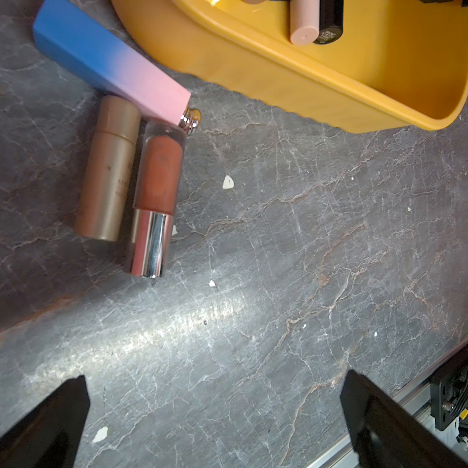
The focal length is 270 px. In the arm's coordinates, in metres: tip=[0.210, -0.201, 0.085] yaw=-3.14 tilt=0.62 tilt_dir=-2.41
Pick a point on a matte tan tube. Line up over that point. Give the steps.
Matte tan tube: at (107, 169)
Going straight down, the gripper lands at: (155, 317)
Offset right in the picture ≈ -0.027 m
Offset up in the picture ≈ 0.078 m
Picture right, in the arm's axes = (cos(yaw), sin(yaw)) = (cos(-3.14), sin(-3.14)) = (-1.000, -0.002)
Picture up, in the arm's axes = (-sin(yaw), cos(yaw)) = (0.002, -1.000)
Move = offset right × picture right + offset up × picture up = -0.027 × (-1.000, -0.002) + 0.078 × (0.002, -1.000) = (0.027, -0.078) m
Goal = tip + move = (0.210, -0.201) + (0.027, -0.078) = (0.237, -0.279) m
Length of the move = √(0.027² + (-0.078)²) = 0.083 m
Already lined up (within 0.02 m)? 0.083 ≥ 0.02, so no
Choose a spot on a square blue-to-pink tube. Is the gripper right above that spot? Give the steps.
Square blue-to-pink tube: at (111, 61)
Going straight down, the gripper lands at: (155, 317)
Offset right in the picture ≈ -0.025 m
Offset up in the picture ≈ 0.125 m
Picture right, in the arm's axes = (cos(yaw), sin(yaw)) = (cos(-3.14), sin(-3.14)) = (-1.000, -0.002)
Picture up, in the arm's axes = (-sin(yaw), cos(yaw)) = (0.002, -1.000)
Move = offset right × picture right + offset up × picture up = -0.025 × (-1.000, -0.002) + 0.125 × (0.002, -1.000) = (0.025, -0.125) m
Goal = tip + move = (0.210, -0.201) + (0.025, -0.125) = (0.235, -0.326) m
Length of the move = √(0.025² + (-0.125)²) = 0.127 m
Lined up (within 0.02 m)? 0.127 ≥ 0.02, so no
